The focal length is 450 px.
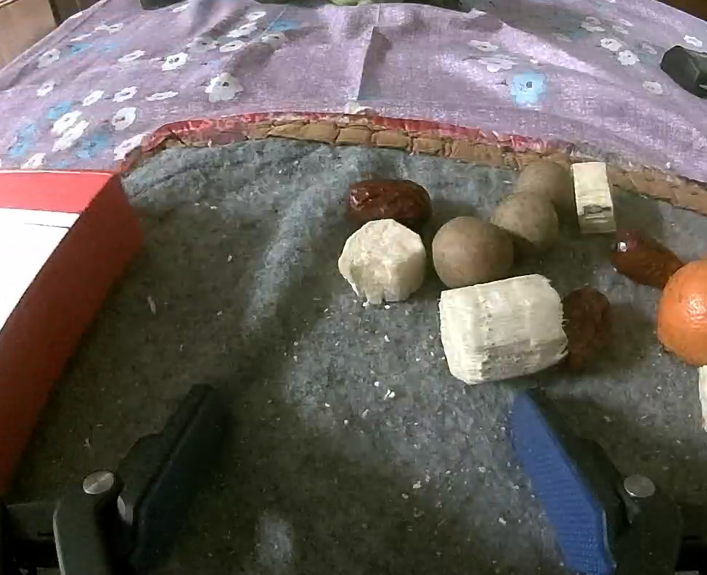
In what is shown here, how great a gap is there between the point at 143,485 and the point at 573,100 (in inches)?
9.71

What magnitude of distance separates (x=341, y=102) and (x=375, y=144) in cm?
5.2

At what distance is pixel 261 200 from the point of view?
16.7 cm

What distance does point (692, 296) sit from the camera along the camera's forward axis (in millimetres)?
107

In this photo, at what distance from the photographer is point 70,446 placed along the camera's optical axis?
0.107 meters

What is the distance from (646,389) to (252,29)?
13.09 inches

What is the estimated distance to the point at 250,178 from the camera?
0.172 metres

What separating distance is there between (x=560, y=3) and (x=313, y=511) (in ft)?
1.559

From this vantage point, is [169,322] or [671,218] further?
[671,218]

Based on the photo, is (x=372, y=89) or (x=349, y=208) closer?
(x=349, y=208)

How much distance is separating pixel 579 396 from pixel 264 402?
9.1 centimetres

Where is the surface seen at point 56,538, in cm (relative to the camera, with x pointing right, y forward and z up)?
(-5.1, 5.5, -4.3)

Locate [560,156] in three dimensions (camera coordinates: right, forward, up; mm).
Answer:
(90, 175, 57)

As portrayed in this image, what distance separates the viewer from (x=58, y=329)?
4.51 inches

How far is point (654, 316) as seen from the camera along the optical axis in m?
0.132

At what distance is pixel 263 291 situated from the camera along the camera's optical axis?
13.6 centimetres

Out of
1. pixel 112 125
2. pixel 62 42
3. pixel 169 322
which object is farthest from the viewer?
pixel 62 42

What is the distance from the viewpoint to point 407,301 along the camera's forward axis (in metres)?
0.139

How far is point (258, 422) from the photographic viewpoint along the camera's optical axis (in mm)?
115

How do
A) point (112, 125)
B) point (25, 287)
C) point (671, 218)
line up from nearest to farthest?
point (25, 287) → point (671, 218) → point (112, 125)

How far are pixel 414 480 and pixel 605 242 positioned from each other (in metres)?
0.113

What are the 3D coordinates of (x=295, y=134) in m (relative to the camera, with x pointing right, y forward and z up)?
(-0.025, 0.180, 0.064)

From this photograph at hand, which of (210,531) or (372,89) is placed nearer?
(210,531)
